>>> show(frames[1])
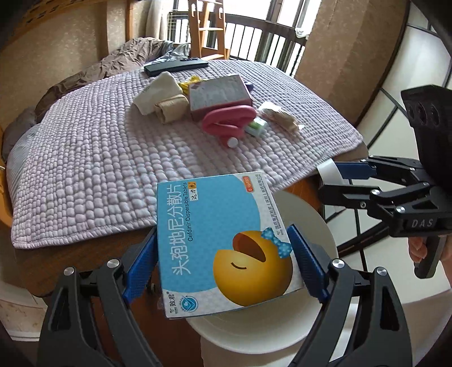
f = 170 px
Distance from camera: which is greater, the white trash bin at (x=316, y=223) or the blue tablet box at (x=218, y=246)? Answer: The white trash bin.
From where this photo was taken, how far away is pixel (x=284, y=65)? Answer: 140.5 centimeters.
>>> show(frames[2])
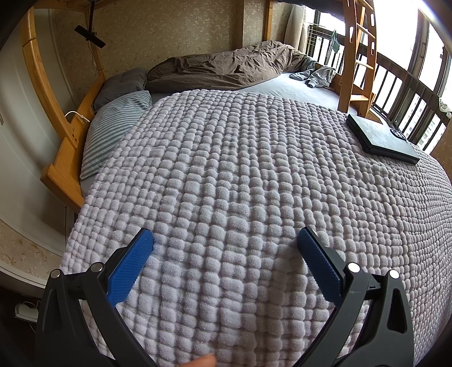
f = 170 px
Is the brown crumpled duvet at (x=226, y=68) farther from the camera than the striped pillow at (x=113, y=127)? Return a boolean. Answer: True
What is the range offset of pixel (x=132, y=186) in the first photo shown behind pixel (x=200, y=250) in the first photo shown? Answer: 7.6 centimeters.
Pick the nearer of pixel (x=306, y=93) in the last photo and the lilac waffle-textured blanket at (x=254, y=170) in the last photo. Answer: The lilac waffle-textured blanket at (x=254, y=170) in the last photo.
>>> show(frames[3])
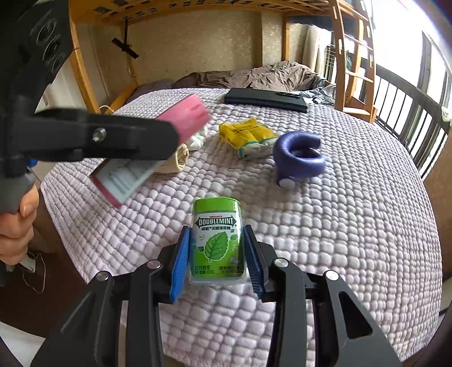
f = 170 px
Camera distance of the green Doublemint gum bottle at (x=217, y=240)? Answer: 10.6 centimeters.
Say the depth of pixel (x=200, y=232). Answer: 11.0 centimeters.
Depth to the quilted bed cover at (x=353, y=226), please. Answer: 11.7 centimeters.
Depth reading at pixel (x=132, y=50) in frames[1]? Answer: 127.7 centimeters.
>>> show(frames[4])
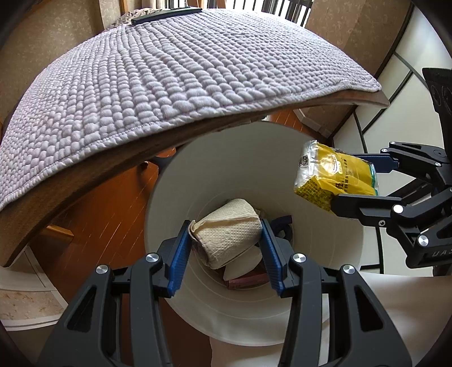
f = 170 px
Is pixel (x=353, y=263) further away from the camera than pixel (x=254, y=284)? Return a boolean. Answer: False
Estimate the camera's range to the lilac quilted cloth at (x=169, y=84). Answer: 11.8 centimeters.
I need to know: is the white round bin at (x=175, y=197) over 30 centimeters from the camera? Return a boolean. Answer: False
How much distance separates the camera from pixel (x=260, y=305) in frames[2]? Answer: 8.2 centimeters.
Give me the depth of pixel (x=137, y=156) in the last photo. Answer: 9.8 centimeters.
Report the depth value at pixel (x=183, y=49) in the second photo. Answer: 153.5 centimeters.
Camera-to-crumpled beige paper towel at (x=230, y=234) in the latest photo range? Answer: 9.8 centimeters.
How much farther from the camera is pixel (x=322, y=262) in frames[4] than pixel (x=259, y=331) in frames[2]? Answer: 15.8 centimeters.
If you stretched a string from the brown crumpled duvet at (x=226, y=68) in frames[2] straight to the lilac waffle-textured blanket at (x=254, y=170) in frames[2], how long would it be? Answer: 143.5 centimeters.
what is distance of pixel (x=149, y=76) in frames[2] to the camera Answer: 116.5 centimeters.
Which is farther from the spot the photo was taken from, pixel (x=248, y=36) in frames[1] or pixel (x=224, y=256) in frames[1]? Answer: Pixel (x=248, y=36) in frames[1].
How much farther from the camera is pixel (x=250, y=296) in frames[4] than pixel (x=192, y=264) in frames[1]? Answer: 16.2 centimeters.
